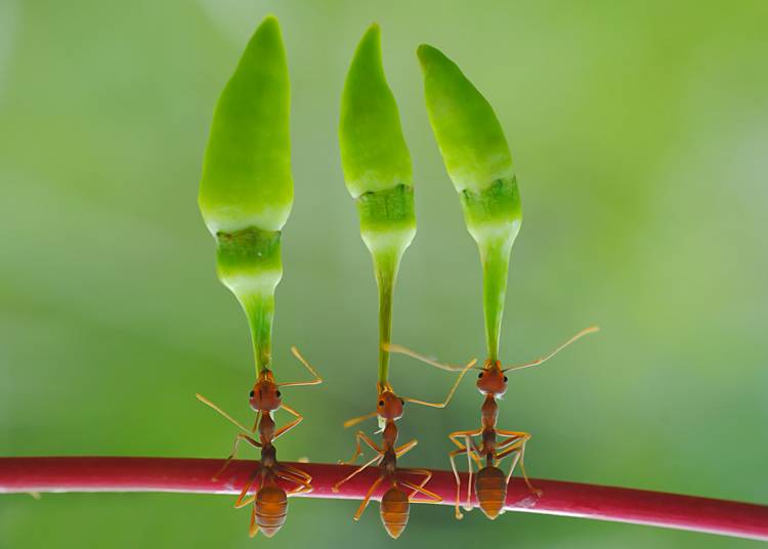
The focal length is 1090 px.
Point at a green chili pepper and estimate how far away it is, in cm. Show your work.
Location: (376, 175)
Endpoints: (367, 31), (385, 381)
Span in pixels = sqrt((385 - 367)^2 + (381 - 31)^2) = 350 px
Physical span: about 2.0 cm
Depth = focal length * physical span / span in pixels = 1090 * 2.0 / 350 = 6.2 cm
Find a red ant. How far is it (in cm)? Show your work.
Location: (268, 462)
Endpoints: (266, 536), (291, 347)
Span in pixels = sqrt((291 - 266)^2 + (536 - 347)^2) = 191 px
Physical span: about 1.1 cm
Depth = focal length * physical span / span in pixels = 1090 * 1.1 / 191 = 6.3 cm
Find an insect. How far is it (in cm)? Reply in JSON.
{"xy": [489, 434], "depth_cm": 6.6}
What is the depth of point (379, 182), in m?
0.061
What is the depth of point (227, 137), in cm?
5.9
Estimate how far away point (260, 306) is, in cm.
6.0
